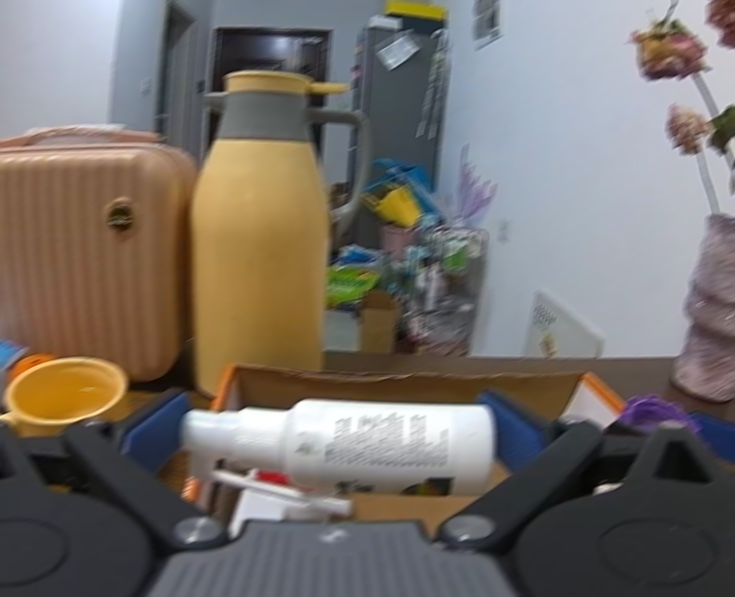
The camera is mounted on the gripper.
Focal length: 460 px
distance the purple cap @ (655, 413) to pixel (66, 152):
48.4 cm
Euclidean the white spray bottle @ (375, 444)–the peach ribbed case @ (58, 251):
38.4 cm
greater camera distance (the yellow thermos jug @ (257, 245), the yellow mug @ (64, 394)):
the yellow thermos jug
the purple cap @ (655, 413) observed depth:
19.5 cm
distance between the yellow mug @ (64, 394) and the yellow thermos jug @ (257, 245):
21.1 cm
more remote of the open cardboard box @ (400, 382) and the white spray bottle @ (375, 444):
the open cardboard box
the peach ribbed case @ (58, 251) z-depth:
36.4 cm
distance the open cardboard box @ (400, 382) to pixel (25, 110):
290.0 cm
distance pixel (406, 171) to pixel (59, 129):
232.4 cm
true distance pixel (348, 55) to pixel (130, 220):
449.9 cm
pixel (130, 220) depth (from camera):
36.7 cm
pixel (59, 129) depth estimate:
40.4 cm
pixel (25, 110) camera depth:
205.4 cm
